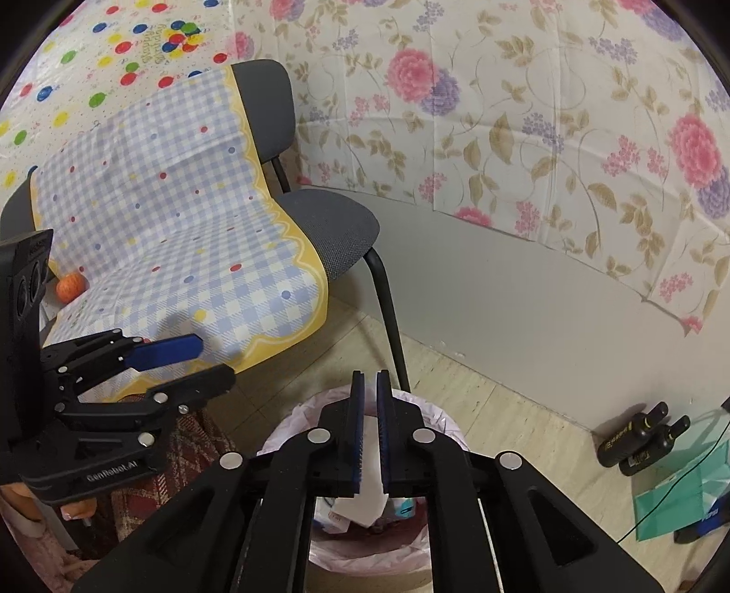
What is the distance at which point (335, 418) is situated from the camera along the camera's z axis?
0.090 metres

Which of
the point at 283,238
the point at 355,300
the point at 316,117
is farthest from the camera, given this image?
the point at 355,300

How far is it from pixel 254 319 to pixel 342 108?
1.681 feet

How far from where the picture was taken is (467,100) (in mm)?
343

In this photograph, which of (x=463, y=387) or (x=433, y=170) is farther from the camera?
(x=463, y=387)

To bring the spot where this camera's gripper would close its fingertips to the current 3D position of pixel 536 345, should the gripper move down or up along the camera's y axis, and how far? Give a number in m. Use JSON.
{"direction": "down", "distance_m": 0.041}

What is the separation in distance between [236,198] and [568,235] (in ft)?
2.145

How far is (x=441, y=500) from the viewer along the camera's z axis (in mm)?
51

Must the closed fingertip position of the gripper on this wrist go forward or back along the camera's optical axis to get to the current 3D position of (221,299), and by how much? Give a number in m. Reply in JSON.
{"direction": "forward", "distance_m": 0.152}

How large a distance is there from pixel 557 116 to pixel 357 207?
0.350m

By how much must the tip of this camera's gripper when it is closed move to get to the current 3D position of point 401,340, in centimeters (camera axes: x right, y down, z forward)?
(9.8, 5.3, 70.1)

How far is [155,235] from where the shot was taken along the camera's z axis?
1.548ft

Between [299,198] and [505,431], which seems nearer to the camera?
[299,198]

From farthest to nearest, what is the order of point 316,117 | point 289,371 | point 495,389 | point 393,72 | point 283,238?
point 289,371, point 495,389, point 316,117, point 393,72, point 283,238

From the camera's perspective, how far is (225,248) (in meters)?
0.367

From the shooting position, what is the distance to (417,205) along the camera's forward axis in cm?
55.1

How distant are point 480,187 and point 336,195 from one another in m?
0.255

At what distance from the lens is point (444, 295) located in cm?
64.6

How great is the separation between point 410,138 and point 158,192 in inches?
21.05

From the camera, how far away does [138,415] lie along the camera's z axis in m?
0.085

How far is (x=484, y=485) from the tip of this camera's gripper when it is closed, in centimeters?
7.5

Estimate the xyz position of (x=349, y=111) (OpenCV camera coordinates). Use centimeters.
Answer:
(-4.1, -43.3, 50.0)

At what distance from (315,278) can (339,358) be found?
530mm

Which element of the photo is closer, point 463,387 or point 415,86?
point 415,86

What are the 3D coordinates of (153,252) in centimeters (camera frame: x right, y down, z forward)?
(-39.6, -10.6, 40.0)

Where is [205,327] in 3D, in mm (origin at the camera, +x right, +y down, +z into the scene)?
(-176, 18, 267)

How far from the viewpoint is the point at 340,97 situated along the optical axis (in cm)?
48.8
